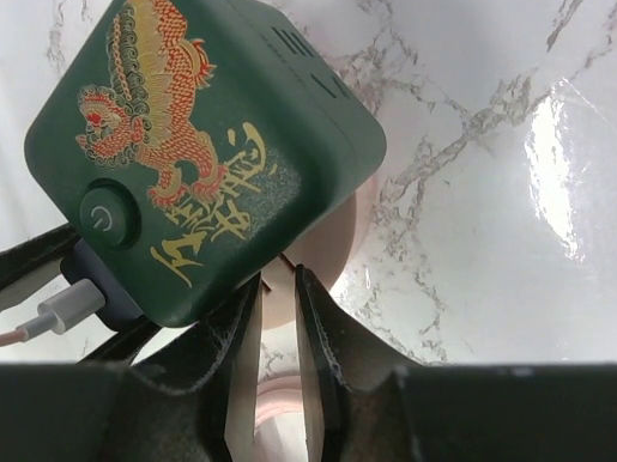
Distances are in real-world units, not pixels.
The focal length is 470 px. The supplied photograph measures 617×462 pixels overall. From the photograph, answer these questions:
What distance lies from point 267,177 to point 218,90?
0.057 ft

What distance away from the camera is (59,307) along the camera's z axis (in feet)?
0.401

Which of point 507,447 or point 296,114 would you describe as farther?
point 296,114

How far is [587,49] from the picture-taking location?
134 mm

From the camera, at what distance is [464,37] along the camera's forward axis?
0.143 metres

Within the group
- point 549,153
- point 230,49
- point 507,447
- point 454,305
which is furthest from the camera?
point 454,305

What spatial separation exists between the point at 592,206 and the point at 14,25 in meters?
0.237

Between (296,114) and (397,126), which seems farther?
(397,126)

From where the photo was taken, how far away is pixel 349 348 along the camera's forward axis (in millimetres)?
86

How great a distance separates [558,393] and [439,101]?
13.1 centimetres

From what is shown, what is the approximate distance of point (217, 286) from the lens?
93 millimetres

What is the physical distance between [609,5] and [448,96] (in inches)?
1.84

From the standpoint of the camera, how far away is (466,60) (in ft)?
0.474

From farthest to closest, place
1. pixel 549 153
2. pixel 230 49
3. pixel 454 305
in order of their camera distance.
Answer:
1. pixel 454 305
2. pixel 549 153
3. pixel 230 49

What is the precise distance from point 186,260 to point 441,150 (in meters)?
0.098

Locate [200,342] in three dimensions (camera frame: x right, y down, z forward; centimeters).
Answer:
(-2.0, 2.1, 8.8)

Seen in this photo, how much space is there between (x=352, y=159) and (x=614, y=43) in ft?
0.316

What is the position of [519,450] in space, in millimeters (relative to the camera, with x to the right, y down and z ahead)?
(14, 14, 31)

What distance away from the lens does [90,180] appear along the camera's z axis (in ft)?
0.309

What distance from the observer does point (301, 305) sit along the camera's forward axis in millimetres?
115

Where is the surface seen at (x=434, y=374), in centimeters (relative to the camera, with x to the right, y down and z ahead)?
(0.9, 1.0, 3.4)

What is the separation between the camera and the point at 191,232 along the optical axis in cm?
9.0

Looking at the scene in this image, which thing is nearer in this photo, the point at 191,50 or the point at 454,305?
the point at 191,50
